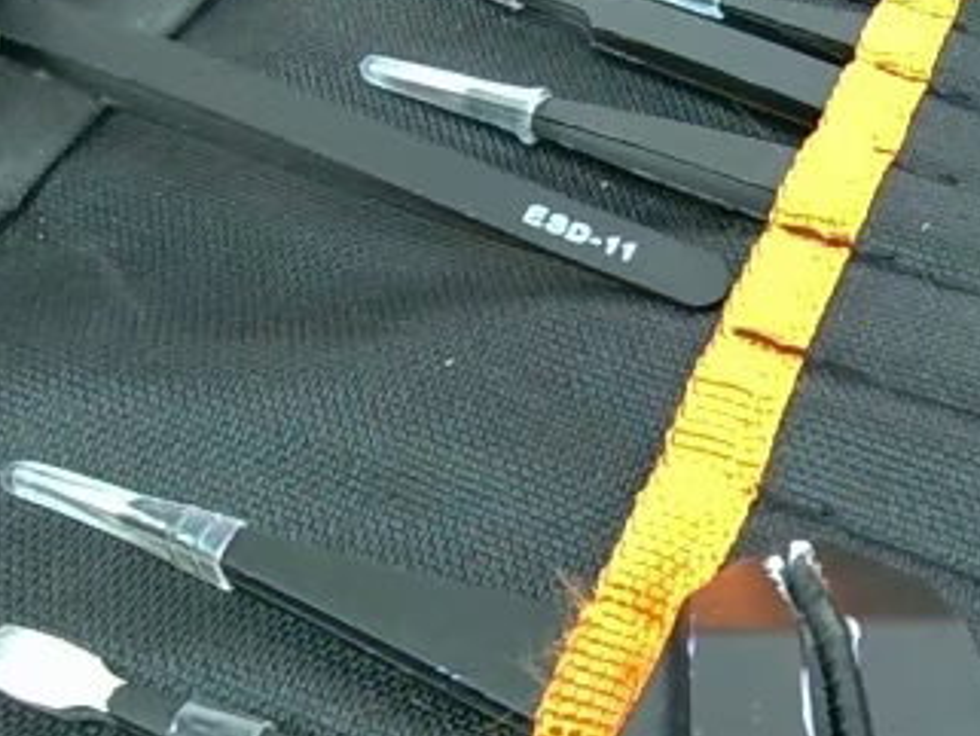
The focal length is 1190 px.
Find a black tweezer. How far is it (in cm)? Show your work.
Location: (718, 166)
Edges: (387, 91), (779, 184)
Apparent span = sqrt((779 - 387)^2 + (184 - 91)^2) = 403 px
Physical span: about 5.2 cm
Distance = focal length * physical span / apparent span = 1190 * 5.2 / 403 = 15.4 cm
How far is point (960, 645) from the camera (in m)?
0.077
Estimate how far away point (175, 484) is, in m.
0.121
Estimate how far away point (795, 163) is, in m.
0.142
